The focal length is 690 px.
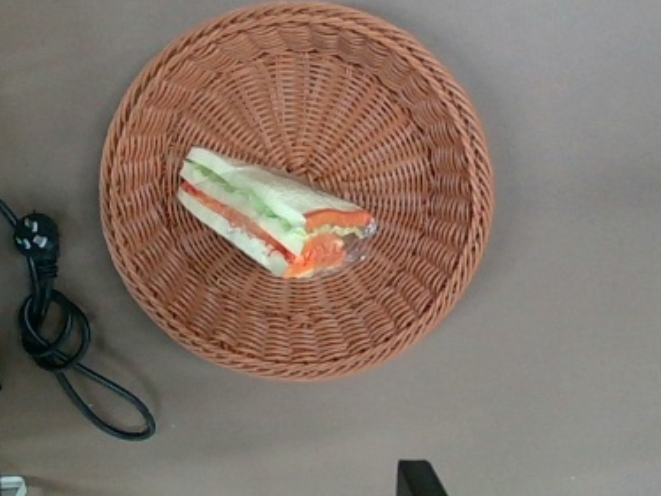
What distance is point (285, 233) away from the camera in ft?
1.60

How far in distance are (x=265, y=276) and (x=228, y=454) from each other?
179 mm

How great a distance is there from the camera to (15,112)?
539mm

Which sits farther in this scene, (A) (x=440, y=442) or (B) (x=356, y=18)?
(A) (x=440, y=442)

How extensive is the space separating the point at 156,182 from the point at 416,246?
0.21 meters

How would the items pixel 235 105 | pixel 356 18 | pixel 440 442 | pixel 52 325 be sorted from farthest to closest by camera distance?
pixel 440 442 → pixel 52 325 → pixel 235 105 → pixel 356 18

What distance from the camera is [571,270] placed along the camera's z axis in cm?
58.4

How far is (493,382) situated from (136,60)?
40.5 cm

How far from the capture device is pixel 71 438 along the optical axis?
2.051 ft

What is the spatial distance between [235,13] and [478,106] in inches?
7.96

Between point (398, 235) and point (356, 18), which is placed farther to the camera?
point (398, 235)

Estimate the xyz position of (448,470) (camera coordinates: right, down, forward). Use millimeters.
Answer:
(106, 201, 637)

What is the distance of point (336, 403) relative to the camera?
616 millimetres

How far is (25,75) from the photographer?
1.739 ft

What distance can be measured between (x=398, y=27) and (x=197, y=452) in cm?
41.2

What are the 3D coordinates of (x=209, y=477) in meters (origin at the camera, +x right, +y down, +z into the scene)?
(-0.112, 0.211, 0.637)

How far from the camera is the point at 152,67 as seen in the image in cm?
48.7

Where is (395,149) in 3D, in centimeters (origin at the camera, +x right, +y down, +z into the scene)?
(5.0, -7.8, 54.1)

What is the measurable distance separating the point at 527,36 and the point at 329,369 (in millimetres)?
303

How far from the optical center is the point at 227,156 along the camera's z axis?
1.778 feet

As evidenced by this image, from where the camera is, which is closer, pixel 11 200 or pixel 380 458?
pixel 11 200

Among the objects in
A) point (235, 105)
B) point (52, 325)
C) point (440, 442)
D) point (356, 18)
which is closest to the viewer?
point (356, 18)

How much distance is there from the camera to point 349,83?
523 millimetres
